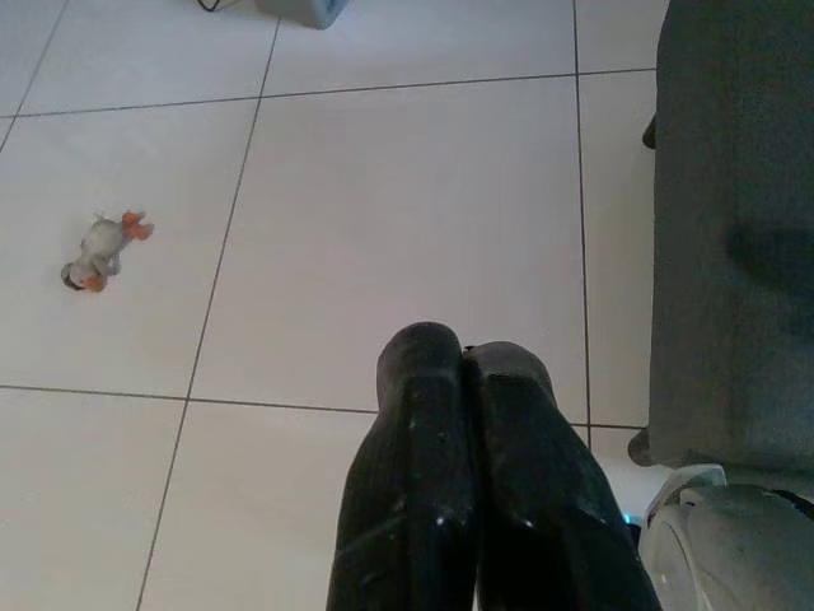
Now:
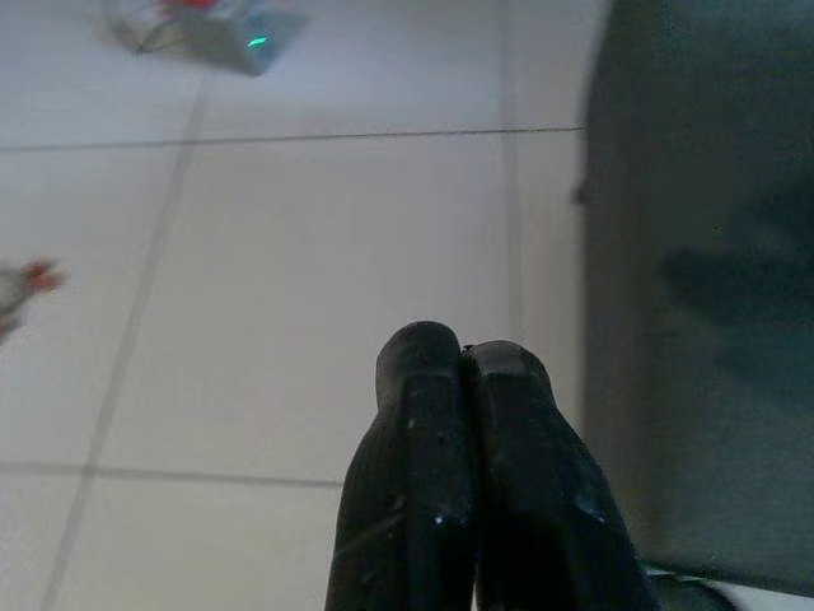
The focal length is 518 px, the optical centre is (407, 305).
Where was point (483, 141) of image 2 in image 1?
[552, 86]
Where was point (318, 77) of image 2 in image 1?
[384, 26]
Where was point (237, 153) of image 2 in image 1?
[307, 105]
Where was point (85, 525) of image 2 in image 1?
[186, 447]
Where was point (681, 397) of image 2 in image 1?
[768, 313]
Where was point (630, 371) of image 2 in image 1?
[715, 291]
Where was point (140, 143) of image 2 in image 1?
[215, 98]
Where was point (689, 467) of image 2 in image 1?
[775, 376]
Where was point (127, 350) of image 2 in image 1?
[214, 294]
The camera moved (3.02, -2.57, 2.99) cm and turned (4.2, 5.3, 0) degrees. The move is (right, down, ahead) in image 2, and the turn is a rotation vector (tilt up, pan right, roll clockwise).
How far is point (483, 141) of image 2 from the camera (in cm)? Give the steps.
Match in image 1: (552, 86)
Lens distortion: small
With the camera's turn undone = (552, 86) rotated by (-4.2, -5.3, 0) degrees = (498, 134)
Disparity in x = 498 - 483 = 15 px
Pixels from centre = 498 - 407 = 91 px
Depth = (focal length × move right - pixels from centre × move ahead) / disparity = (518 × 3.02 - 91 × 2.99) / 15 = (1564.36 - 272.09) / 15 = 1292.27 / 15 = 86.2 cm
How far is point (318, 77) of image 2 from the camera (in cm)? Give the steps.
Match in image 1: (384, 26)
Lens distortion: small
With the camera's turn undone = (384, 26) rotated by (-4.2, -5.3, 0) degrees = (337, 71)
Disparity in x = 337 - 318 = 19 px
Pixels from centre = 337 - 407 = -70 px
Depth = (focal length × move right - pixels from centre × move ahead) / disparity = (518 × 3.02 - (-70) × 2.99) / 19 = (1564.36 - (-209.3)) / 19 = 1773.66 / 19 = 93.4 cm
